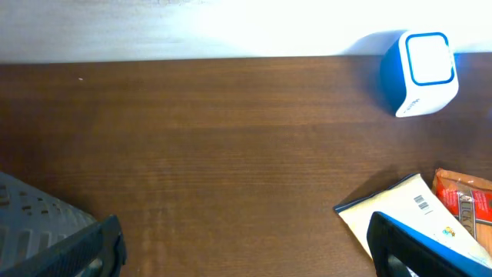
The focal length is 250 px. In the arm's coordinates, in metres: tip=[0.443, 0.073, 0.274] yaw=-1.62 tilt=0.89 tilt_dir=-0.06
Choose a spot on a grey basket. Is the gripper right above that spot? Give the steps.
Grey basket: at (40, 219)
Spot straight below the gripper: (243, 247)
Offset right in the image ~ -0.180 m
Offset up in the image ~ 0.017 m
Image right, in the arm's axes = (cos(yaw), sin(yaw)) = (cos(-1.62), sin(-1.62)) = (-0.049, -0.999)
Image up, in the arm's axes = (-sin(yaw), cos(yaw)) = (0.999, -0.049)
Move = offset right * image right + offset up * image up = -0.180 * (-0.049, -0.999) + 0.017 * (0.999, -0.049) = (0.026, 0.179) m
Target = tip + move = (0.443, 0.073) + (0.026, 0.179) = (0.469, 0.252) m
Length of the move = sqrt(0.026**2 + 0.179**2) = 0.181 m
Lined up (within 0.02 m)? 0.181 >= 0.02, so no
